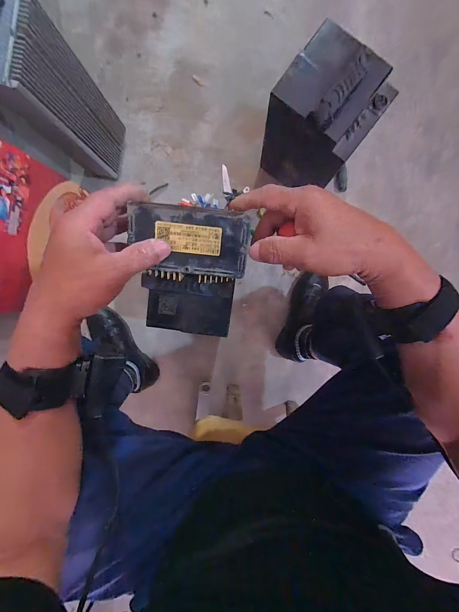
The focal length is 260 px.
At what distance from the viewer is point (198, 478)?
15.28 inches

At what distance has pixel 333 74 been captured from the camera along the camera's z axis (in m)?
0.42

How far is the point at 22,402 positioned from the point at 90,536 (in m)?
0.20

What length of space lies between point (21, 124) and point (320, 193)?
0.62m

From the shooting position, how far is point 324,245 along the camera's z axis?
0.22 meters

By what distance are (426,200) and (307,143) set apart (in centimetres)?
44.9

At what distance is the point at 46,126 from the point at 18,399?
0.60 meters

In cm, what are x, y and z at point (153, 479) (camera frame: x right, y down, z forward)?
(-10.6, 24.1, 36.1)

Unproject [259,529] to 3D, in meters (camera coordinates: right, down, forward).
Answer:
(0.043, 0.315, 0.366)

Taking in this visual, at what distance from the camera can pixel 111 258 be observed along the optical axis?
0.23 metres

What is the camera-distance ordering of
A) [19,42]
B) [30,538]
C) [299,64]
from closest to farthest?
[30,538], [19,42], [299,64]

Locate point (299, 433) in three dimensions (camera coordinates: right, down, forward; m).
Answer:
(0.116, 0.209, 0.428)

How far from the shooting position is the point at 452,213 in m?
0.71

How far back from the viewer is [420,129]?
70.7 cm

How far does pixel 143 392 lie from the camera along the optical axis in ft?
2.41

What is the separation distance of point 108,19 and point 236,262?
846 millimetres

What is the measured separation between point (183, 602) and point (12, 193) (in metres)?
0.62

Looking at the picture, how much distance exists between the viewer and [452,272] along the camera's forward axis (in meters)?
0.74

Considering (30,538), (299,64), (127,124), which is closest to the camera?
(30,538)

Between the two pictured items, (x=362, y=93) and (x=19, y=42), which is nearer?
(x=19, y=42)

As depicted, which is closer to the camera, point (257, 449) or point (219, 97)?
point (257, 449)

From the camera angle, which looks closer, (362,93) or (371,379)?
(371,379)

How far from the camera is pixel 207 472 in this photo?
0.40 metres
